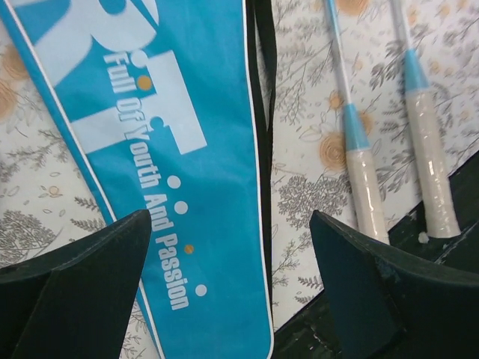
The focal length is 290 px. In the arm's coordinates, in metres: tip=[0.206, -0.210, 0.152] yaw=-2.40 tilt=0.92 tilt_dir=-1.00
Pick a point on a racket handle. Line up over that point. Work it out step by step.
Racket handle: pixel (441, 221)
Going straight down, the gripper lands at: (204, 205)
Gap right in the picture: about 0.254 m
Gap up in the picture: about -0.019 m
Picture right, in the arm's axes = (cos(yaw), sin(yaw)) = (cos(-2.40), sin(-2.40)) = (-0.737, -0.675)
Picture up, in the arm's axes = (-sin(yaw), cos(yaw)) = (0.675, -0.737)
Move = gap right * picture right + gap up * picture up = 0.254 * (-0.737, -0.675) + (-0.019) * (0.675, -0.737) = (-0.200, -0.157) m
Target = tip + move = (0.206, -0.210) + (-0.200, -0.157) = (0.006, -0.367) m
Distance to move = sqrt((-0.200)^2 + (-0.157)^2) = 0.254 m
Lined up before the move (within 0.02 m)? 0.254 >= 0.02, so no
